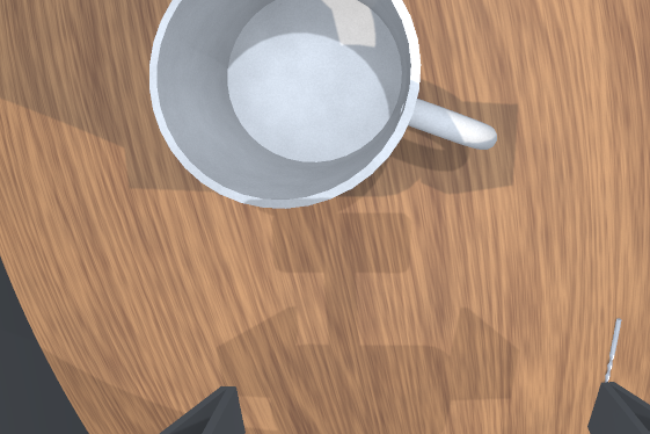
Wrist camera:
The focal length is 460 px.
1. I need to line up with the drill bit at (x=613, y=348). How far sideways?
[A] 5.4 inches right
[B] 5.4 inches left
A
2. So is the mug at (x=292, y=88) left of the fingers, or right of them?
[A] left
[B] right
A
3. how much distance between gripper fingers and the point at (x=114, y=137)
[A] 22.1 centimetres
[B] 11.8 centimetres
A
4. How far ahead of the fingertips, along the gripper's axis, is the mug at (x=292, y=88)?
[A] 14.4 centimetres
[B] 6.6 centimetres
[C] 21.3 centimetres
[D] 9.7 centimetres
A
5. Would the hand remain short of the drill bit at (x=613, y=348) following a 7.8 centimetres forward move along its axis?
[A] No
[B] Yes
B
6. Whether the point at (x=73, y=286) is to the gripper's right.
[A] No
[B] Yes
A
